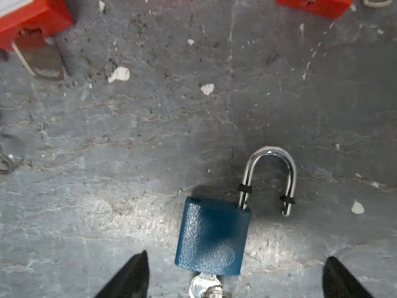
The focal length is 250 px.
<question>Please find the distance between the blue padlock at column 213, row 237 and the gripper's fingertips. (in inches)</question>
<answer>1.7 inches</answer>
